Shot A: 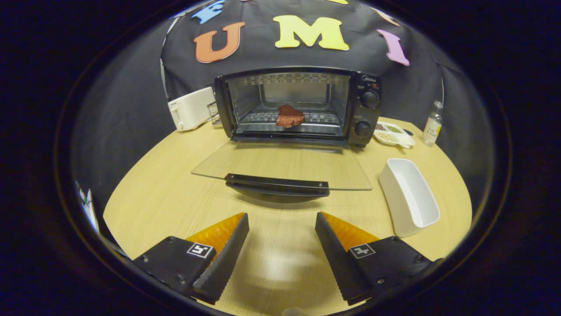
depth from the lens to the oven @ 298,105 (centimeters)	45.0
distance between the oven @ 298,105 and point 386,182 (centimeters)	38.9
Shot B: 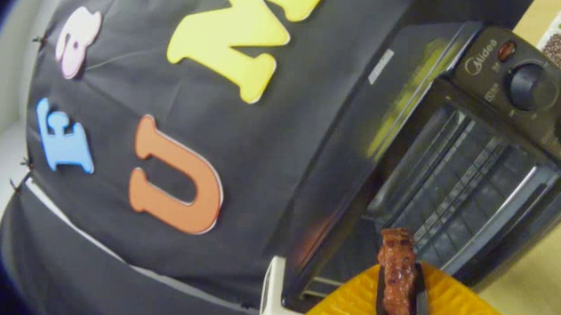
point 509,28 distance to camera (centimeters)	41.5
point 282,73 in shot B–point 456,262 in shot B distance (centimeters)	50.8
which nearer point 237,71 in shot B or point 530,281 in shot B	point 530,281 in shot B
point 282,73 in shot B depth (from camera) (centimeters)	58.2
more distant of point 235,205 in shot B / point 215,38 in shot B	point 235,205 in shot B
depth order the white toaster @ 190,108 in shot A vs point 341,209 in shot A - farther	white toaster @ 190,108 in shot A
